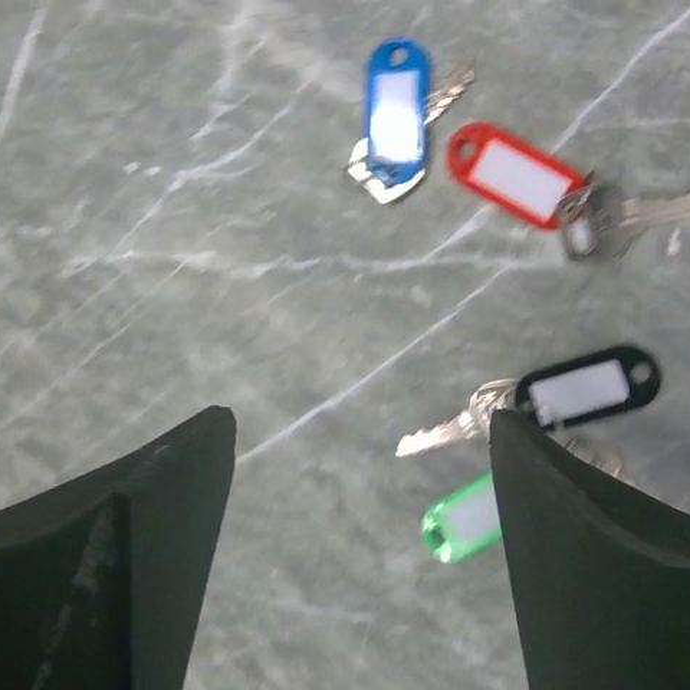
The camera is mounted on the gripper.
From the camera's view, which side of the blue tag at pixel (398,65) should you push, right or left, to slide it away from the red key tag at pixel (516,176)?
right
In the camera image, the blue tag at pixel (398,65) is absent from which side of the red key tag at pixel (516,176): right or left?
right
